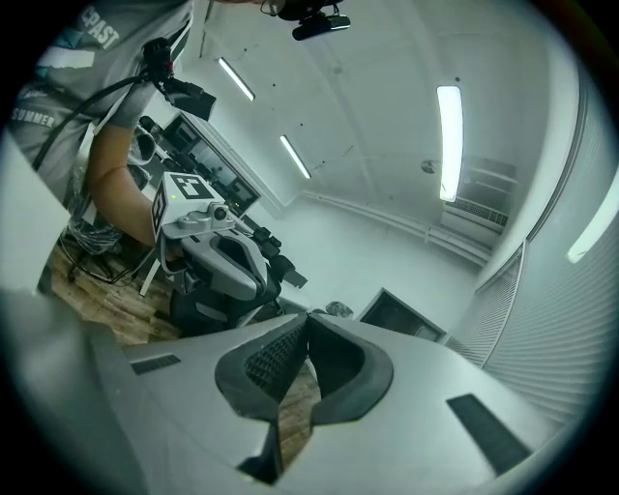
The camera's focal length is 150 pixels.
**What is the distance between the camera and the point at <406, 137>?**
1.732 meters

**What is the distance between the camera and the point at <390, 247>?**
2.483 meters

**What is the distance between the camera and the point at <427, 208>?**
2.168 meters

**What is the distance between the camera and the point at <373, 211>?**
2.684 meters

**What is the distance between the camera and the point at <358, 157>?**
2.642 meters

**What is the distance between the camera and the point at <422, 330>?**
1.671 meters

